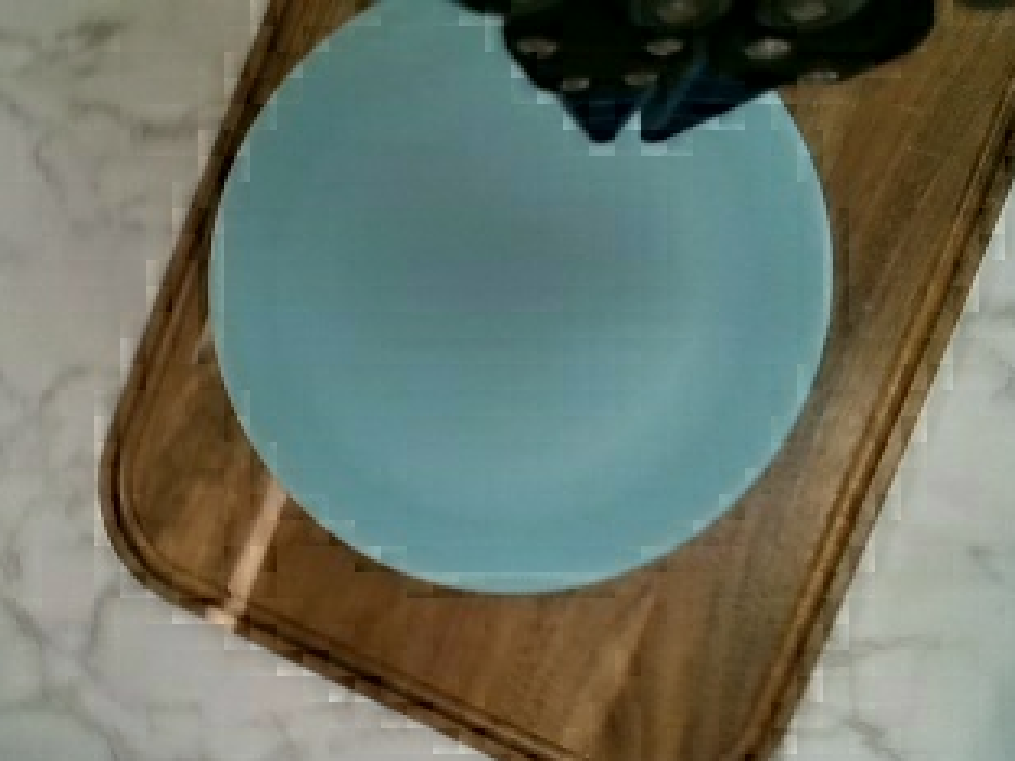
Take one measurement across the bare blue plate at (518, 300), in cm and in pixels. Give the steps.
Physical size ≈ 25.1 cm
Edge pixels: (218, 227), (802, 399)
Size in pixels = √((802 − 218)² + (399 − 227)²) = 609 px
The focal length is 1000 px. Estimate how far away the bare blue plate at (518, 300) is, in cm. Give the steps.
Distance = focal length × physical size ÷ size in pixels = 1000 × 25.1 ÷ 609 = 41.2 cm
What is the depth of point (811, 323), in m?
0.387
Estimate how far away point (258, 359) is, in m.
0.434
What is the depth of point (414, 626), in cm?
43.6
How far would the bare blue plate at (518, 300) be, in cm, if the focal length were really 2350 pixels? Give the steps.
Distance = focal length × physical size ÷ size in pixels = 2350 × 25.1 ÷ 609 = 96.9 cm
